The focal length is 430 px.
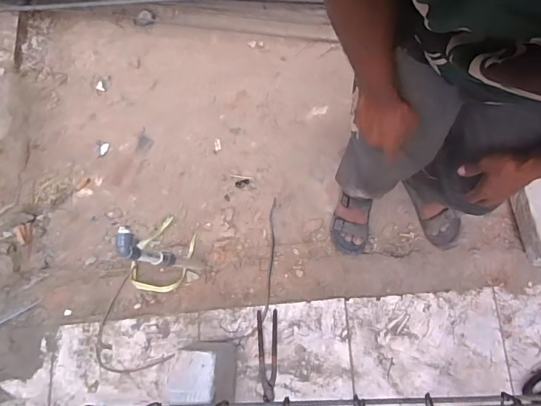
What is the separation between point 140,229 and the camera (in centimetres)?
133.8

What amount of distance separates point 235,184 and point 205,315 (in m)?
0.39

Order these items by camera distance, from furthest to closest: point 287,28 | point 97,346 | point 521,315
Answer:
point 287,28
point 97,346
point 521,315

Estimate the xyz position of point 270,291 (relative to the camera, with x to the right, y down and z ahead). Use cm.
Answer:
(0.5, 24.1, 120.0)

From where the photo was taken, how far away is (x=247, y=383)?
3.756 feet

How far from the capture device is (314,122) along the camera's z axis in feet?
4.33

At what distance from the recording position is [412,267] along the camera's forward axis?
1128 millimetres

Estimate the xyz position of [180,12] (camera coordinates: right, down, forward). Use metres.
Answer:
(-0.288, -0.622, 1.405)

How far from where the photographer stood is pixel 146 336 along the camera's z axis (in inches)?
47.64

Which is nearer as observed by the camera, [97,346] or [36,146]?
[97,346]

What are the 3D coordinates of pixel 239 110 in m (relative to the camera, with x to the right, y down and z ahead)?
(-0.091, -0.290, 1.342)

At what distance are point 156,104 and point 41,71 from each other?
0.40 meters

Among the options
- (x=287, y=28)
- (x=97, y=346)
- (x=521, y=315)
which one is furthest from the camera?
(x=287, y=28)

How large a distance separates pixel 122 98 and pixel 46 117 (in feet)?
0.76

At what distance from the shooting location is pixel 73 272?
132.9cm

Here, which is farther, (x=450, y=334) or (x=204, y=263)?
(x=204, y=263)

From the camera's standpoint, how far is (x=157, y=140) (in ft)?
4.61

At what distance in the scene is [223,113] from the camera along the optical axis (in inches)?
53.40

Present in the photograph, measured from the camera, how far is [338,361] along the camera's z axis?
1107 millimetres

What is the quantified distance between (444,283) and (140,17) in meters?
1.25

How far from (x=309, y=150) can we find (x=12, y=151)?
35.18 inches

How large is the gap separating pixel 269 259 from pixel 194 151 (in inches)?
16.41

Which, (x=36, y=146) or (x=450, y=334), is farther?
(x=36, y=146)
